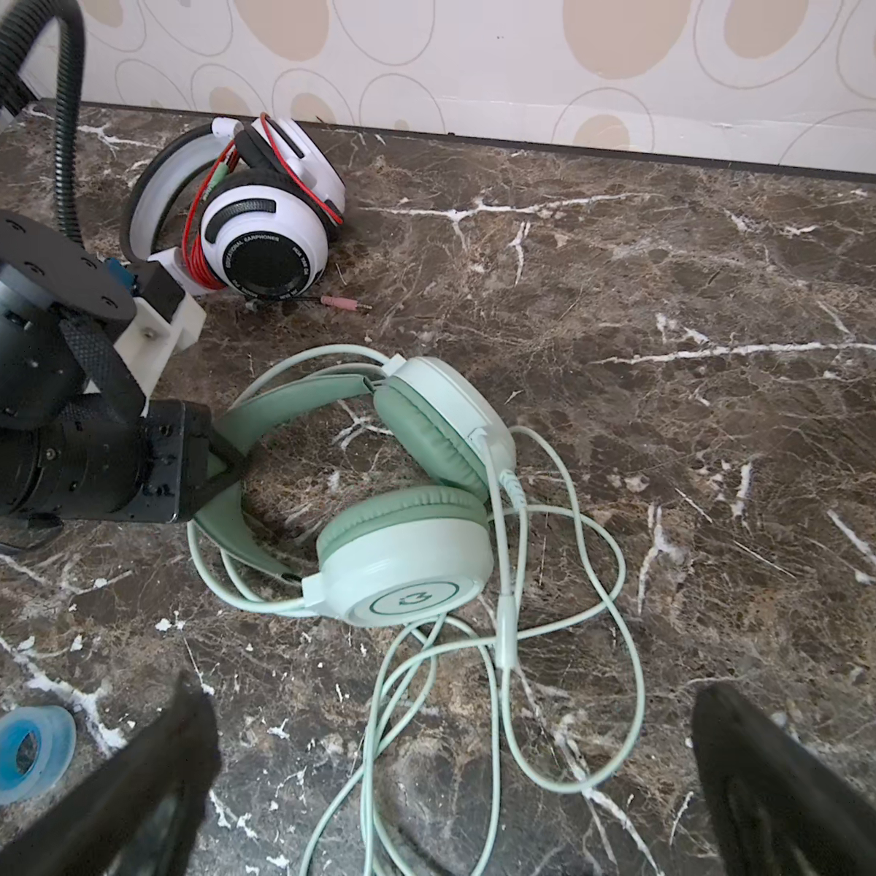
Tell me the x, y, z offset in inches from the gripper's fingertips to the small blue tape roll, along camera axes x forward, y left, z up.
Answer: [8.2, 11.0, -6.0]
